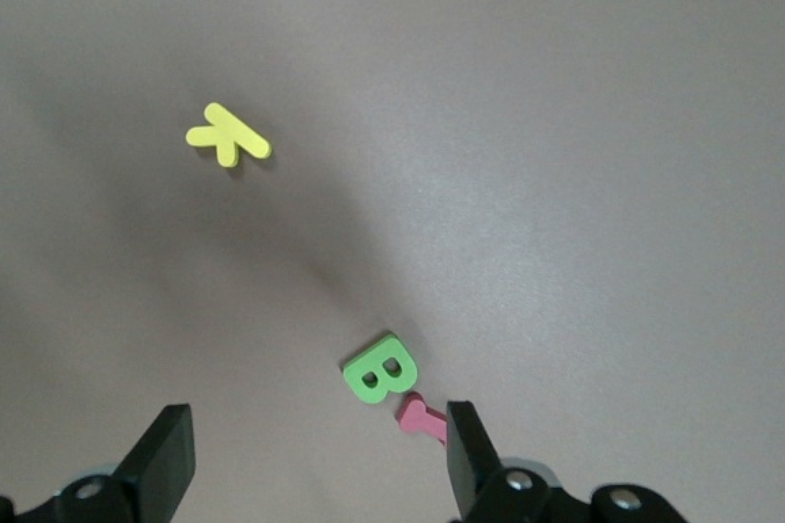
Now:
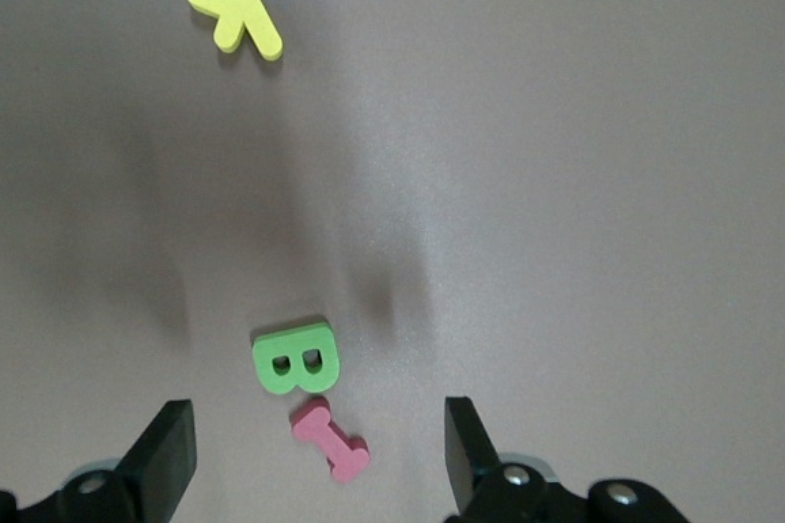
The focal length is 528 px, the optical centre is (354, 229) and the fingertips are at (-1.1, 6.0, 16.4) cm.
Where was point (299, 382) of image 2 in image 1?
[389, 387]
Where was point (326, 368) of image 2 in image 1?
[405, 369]
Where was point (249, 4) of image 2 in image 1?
[233, 127]
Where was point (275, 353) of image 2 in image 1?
[361, 372]
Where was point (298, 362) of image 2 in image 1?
[381, 372]
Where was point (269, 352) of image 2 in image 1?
[357, 372]
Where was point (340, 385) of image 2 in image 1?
[422, 377]
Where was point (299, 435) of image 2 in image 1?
[407, 428]
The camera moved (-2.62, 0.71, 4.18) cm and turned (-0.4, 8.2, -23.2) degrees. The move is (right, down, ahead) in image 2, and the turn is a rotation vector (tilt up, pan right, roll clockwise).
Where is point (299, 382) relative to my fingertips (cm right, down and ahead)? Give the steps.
Same point in image 1: (389, 387)
Lens distortion: small
With the camera's turn undone = (389, 387) rotated by (0.4, -8.2, 23.2) degrees = (250, 370)
Shift in x = 250 - 299 = -49 px
Pixels from centre = 250 - 354 = -104 px
Depth = (focal length · move right - pixels from centre · move ahead) / shift = (528 · (-2.62) - (-104) · 4.18) / (-49) = (-1383.36 - (-434.72)) / (-49) = -948.64 / (-49) = 19.4 cm
Right of the camera = (x - centre x) · depth / focal length = (299 - 354) · 19.4 / 528 = -2.0 cm
Down from the camera = (y - centre y) · depth / focal length = (382 - 229) · 19.4 / 528 = 5.6 cm
Offset = (right, down, depth) - fingertips = (-2.0, 5.6, 19.4) - (-1.1, 6.0, 16.4) = (-0.9, -0.4, 3.0) cm
Would the fingertips close on that exact spot? no
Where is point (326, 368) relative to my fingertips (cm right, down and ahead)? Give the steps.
Same point in image 1: (405, 369)
Lens distortion: small
With the camera's turn undone = (405, 369) rotated by (0.4, -8.2, 23.2) degrees = (273, 359)
Shift in x = 273 - 326 = -53 px
Pixels from centre = 273 - 354 = -81 px
Depth = (focal length · move right - pixels from centre · move ahead) / shift = (528 · (-2.62) - (-81) · 4.18) / (-53) = (-1383.36 - (-338.58)) / (-53) = -1044.78 / (-53) = 19.7 cm
Right of the camera = (x - centre x) · depth / focal length = (326 - 354) · 19.7 / 528 = -1.0 cm
Down from the camera = (y - centre y) · depth / focal length = (368 - 229) · 19.7 / 528 = 5.2 cm
Offset = (right, down, depth) - fingertips = (-1.0, 5.2, 19.7) - (-1.1, 6.0, 16.4) = (0.1, -0.8, 3.3) cm
Would the fingertips close on that exact spot? no
